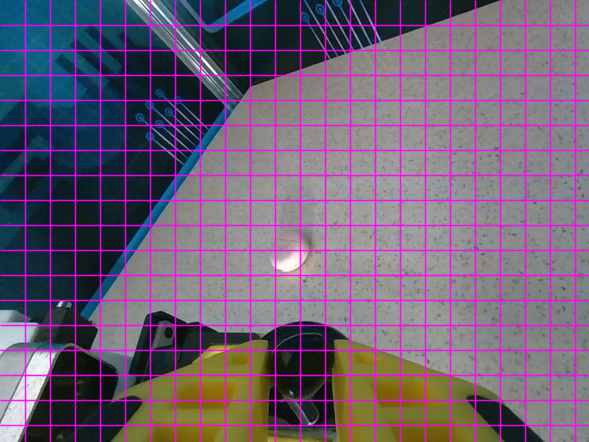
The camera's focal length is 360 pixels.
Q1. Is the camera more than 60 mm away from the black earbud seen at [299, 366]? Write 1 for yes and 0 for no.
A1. 1

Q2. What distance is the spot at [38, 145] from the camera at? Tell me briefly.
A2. The depth of the spot at [38, 145] is 656 mm.

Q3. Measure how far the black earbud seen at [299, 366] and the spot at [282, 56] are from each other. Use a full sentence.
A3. The distance from the black earbud seen at [299, 366] to the spot at [282, 56] is 740 mm.

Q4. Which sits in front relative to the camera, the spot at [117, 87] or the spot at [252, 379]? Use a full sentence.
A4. Of the spot at [117, 87] and the spot at [252, 379], the one in front from the camera's view is the spot at [252, 379].

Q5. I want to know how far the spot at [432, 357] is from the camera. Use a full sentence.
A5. The distance from the camera to the spot at [432, 357] comes out to 257 mm.

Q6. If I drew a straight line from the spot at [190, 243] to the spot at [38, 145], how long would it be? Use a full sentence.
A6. The distance of the spot at [190, 243] from the spot at [38, 145] is about 357 mm.

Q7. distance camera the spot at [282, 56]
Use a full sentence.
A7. Along the camera's viewing axis, the spot at [282, 56] is 722 mm out.

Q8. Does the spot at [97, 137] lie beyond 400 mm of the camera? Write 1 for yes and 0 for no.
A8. 1

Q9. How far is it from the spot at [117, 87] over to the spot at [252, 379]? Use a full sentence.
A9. The 3D distance between the spot at [117, 87] and the spot at [252, 379] comes to 822 mm.

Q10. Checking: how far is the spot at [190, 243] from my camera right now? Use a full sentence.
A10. The spot at [190, 243] lies at roughly 583 mm from the camera.

